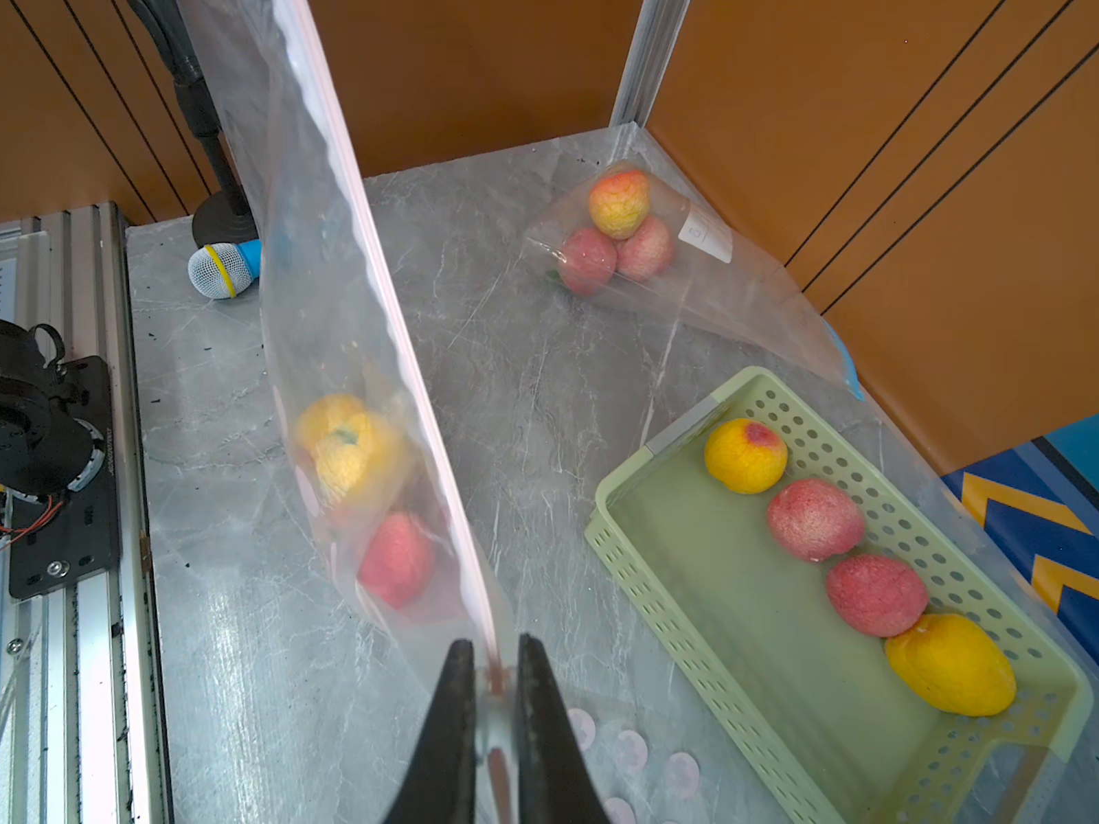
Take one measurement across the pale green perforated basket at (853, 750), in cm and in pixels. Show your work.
Real size ≈ 21.7 cm
Edge pixels: (733, 740), (937, 530)
Size in the image = √((937 - 733)² + (740 - 530)²) = 293 px
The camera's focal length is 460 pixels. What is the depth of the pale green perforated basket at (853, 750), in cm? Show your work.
Distance = focal length · real size / size in the image = 460 · 21.7 / 293 = 34.1 cm
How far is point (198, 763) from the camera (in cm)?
31.9
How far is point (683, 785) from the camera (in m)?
0.34
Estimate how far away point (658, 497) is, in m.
0.43
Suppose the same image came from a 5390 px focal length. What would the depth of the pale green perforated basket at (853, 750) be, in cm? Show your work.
Distance = focal length · real size / size in the image = 5390 · 21.7 / 293 = 399.2 cm
